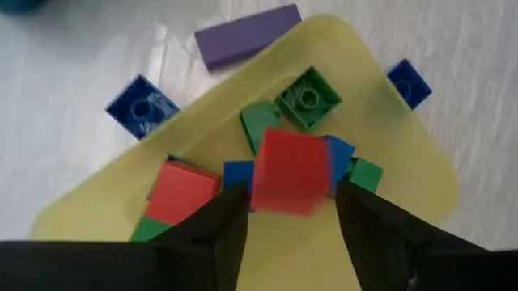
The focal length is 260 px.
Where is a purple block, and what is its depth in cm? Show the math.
Position in the image: (232, 40)
Opposite edges: (200, 51), (299, 22)
Apparent size = √((299 - 200)² + (51 - 22)²) = 103 px
Actual size ≈ 7.3 cm
Distance = focal length · actual size / apparent size = 260 · 7.3 / 103 = 18.4 cm
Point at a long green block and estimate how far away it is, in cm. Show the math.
Position in the image: (364, 173)
Opposite edges: (348, 167), (380, 181)
Apparent size = √((380 - 348)² + (181 - 167)²) = 35 px
Actual size ≈ 2.3 cm
Distance = focal length · actual size / apparent size = 260 · 2.3 / 35 = 17.1 cm
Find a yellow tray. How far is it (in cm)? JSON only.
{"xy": [295, 259], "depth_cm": 19.6}
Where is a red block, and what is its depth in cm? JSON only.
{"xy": [290, 184], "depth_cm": 10.1}
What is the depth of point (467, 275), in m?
0.044
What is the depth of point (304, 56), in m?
0.199
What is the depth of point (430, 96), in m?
0.215
